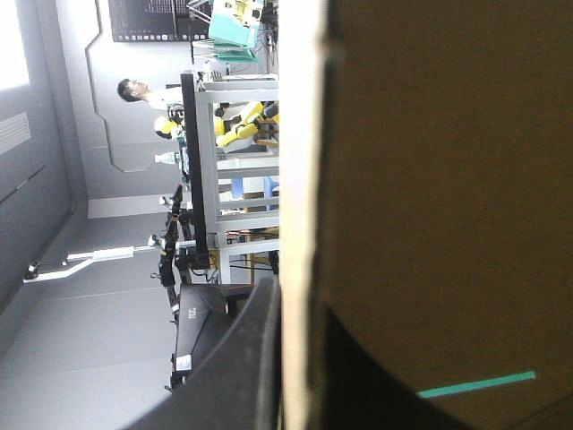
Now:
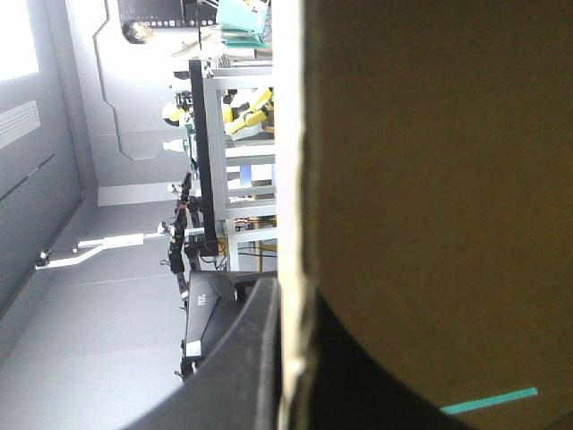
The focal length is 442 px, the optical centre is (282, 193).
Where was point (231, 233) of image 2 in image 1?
[222, 246]
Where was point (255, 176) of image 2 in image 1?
[247, 189]
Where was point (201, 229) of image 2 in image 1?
[193, 242]
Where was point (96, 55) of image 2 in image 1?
[88, 67]
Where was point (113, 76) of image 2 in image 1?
[105, 89]
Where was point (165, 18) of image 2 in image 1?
[157, 32]
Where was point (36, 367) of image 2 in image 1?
[22, 383]
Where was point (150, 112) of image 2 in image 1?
[142, 125]
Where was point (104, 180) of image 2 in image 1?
[94, 192]
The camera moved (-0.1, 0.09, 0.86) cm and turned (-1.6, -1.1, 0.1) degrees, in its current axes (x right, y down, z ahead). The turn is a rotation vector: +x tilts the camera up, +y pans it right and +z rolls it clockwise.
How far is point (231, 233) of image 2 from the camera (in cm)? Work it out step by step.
Same point in image 1: (222, 246)
Lens distortion: small
With the camera's turn undone = (222, 246) rotated by (1.6, 1.1, -0.1) degrees = (231, 234)
Shift in y = 234 - 233 = 1 px, too small to triangulate
Depth ≈ 213.9 cm
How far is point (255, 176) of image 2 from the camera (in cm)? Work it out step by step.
Same point in image 1: (247, 189)
Lens distortion: small
With the camera's turn undone = (247, 189) rotated by (1.6, 1.1, -0.1) degrees = (255, 177)
Shift in y = 177 - 176 = 1 px, too small to triangulate
Depth ≈ 512.8 cm
